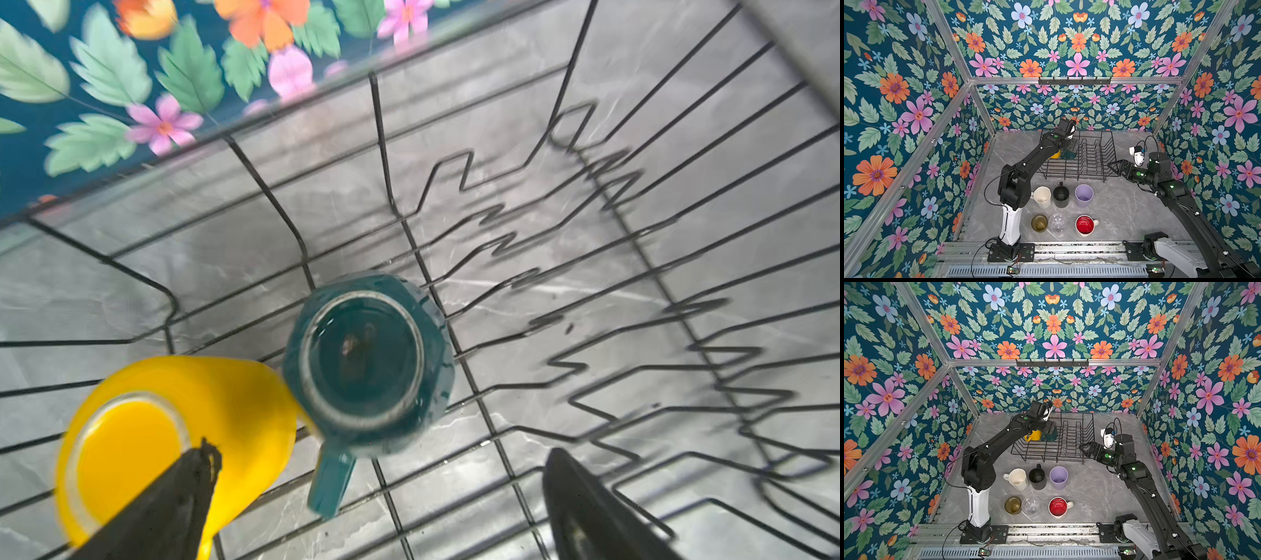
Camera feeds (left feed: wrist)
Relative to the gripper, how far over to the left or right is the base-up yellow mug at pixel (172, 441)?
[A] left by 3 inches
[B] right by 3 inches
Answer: A
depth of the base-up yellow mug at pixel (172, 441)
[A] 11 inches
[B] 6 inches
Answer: B
